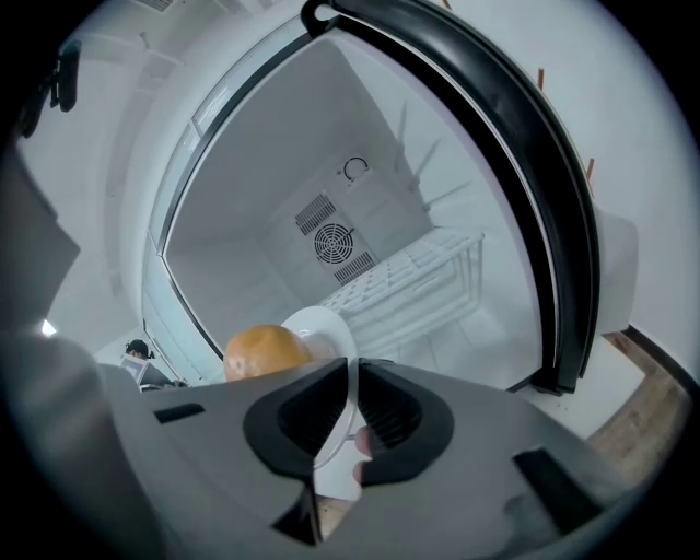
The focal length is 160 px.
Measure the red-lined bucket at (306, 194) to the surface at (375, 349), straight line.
I'd need a view that shows the red-lined bucket, and this one doesn't.
Work out whether the surface at (275, 232) or the surface at (441, 139) is the more distant one.
Probably the surface at (275, 232).
